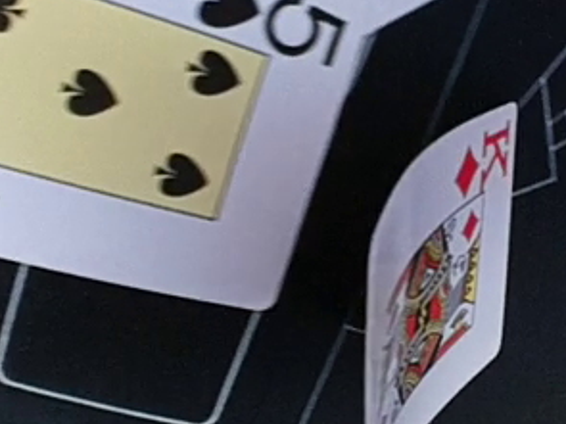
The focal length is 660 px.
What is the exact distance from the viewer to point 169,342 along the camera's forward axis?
12.4 centimetres

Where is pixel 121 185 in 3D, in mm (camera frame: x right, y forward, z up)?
(-28, 112, 4)

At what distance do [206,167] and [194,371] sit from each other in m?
0.041

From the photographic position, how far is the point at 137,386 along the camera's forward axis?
124mm

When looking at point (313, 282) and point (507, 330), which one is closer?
point (313, 282)

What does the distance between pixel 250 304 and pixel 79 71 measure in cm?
5.4

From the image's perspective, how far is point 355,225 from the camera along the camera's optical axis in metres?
0.130

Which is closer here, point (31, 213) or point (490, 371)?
point (31, 213)

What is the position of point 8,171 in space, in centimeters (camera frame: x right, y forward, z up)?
(-4.6, 10.5, 0.6)

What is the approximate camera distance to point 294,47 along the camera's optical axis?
115 mm

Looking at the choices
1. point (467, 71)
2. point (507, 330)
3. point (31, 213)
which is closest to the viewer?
point (31, 213)

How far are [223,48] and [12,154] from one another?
0.040m

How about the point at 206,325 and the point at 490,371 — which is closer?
the point at 206,325

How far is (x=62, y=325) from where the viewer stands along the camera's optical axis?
0.379ft

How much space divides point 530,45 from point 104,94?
0.292ft

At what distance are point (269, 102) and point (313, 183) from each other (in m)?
0.018

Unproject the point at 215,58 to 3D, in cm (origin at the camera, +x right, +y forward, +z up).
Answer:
(-1.2, 11.1, 2.6)

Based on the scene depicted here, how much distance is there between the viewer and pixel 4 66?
0.100 meters

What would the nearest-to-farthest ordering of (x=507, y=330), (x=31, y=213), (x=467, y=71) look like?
1. (x=31, y=213)
2. (x=467, y=71)
3. (x=507, y=330)

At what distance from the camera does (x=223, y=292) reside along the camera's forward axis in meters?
0.125

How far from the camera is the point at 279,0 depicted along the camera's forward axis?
0.112 meters

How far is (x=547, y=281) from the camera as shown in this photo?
15.4 centimetres
